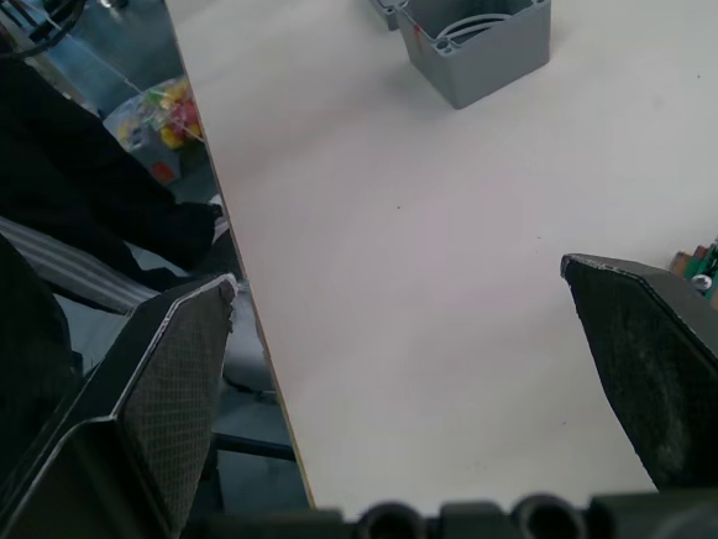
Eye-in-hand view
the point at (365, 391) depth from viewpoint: 23.9 cm
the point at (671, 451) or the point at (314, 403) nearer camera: The point at (671, 451)
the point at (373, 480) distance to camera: 21.6 cm
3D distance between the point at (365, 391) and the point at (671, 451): 17.8 cm
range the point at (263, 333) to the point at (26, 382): 12.0 cm
